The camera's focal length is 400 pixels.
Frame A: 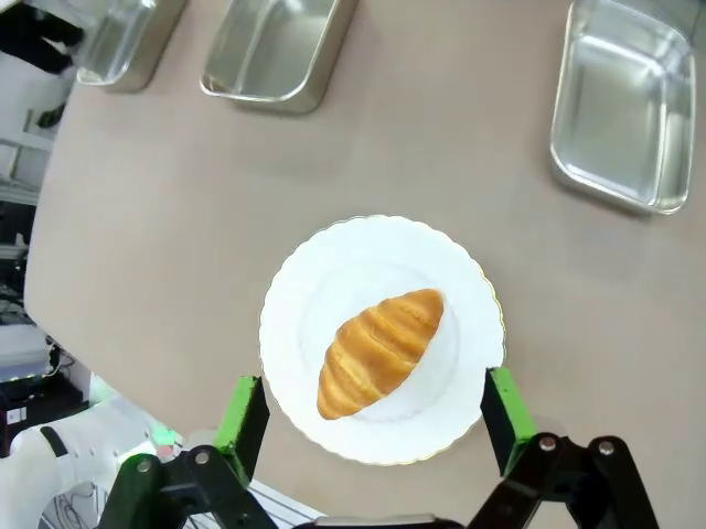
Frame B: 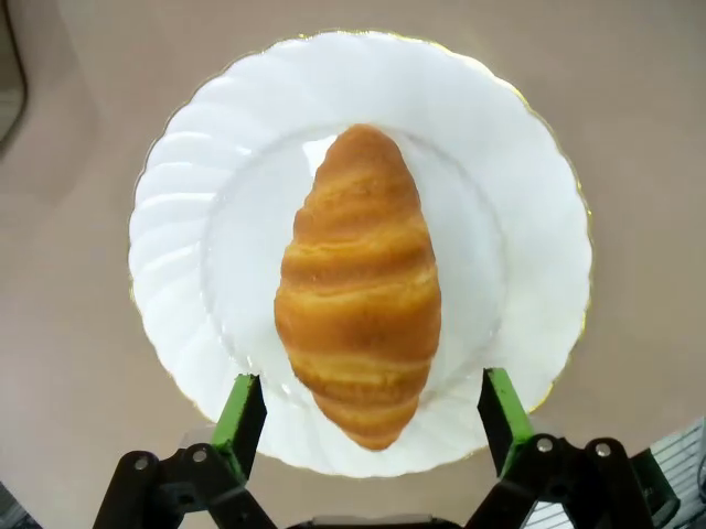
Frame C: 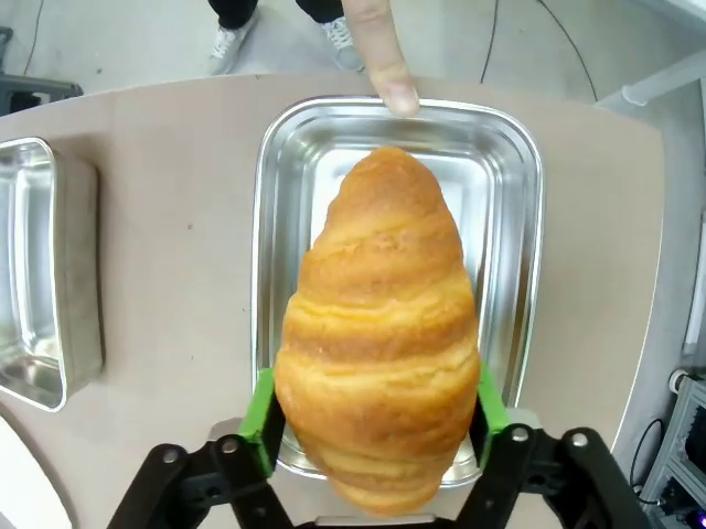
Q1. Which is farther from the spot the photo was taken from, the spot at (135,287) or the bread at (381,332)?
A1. The spot at (135,287), it's more distant.

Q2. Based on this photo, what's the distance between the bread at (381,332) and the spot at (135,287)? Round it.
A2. 0.21 m or so.

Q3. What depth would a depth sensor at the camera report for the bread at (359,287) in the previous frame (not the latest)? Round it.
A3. 0.14 m.

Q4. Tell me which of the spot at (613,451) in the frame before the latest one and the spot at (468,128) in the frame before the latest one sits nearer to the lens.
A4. The spot at (613,451) in the frame before the latest one, it seems.

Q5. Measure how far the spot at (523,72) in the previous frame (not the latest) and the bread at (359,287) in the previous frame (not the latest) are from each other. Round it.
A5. Around 0.12 m, point to point.

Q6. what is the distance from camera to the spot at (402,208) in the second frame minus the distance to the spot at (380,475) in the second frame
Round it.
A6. That's about -0.06 m.

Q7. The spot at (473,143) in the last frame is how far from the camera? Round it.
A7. I'd estimate 0.19 m.

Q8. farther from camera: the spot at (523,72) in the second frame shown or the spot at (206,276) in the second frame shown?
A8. The spot at (206,276) in the second frame shown, it's more distant.

